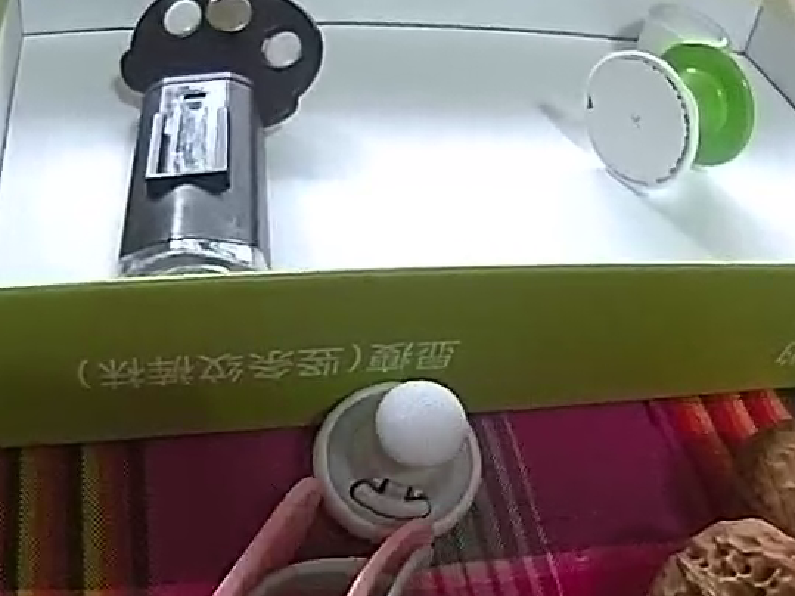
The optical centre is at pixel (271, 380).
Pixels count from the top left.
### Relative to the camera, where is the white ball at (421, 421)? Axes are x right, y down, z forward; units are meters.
[0.021, 0.004, 0.128]

